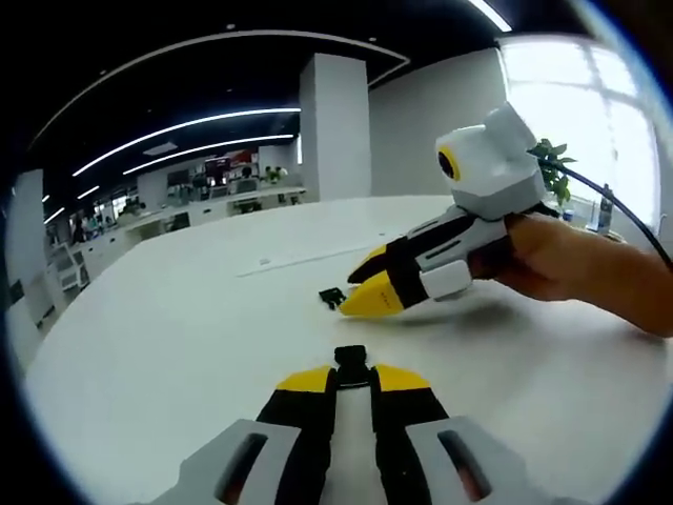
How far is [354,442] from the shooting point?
0.252 feet

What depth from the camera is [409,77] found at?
7.636 ft

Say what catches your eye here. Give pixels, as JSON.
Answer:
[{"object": "big white table", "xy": [158, 346]}]

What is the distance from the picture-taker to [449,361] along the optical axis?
12.0 cm

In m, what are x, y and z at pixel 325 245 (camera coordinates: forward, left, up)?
(0.339, 0.031, 0.026)

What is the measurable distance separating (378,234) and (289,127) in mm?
5160

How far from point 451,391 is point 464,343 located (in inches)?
1.78

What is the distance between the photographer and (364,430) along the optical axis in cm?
8.3

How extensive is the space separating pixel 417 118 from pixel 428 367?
329.1 centimetres

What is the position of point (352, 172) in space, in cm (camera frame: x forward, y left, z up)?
(251.3, -8.6, 108.7)

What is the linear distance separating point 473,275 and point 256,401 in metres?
0.151

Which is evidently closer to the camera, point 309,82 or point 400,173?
point 309,82

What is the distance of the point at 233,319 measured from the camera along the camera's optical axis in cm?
17.2

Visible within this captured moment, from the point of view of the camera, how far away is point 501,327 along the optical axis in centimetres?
13.7

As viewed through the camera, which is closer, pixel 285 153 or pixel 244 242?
pixel 244 242

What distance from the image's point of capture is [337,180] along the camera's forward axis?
245.5 cm

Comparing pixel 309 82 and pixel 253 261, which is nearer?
pixel 253 261

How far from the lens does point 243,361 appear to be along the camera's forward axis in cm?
12.8
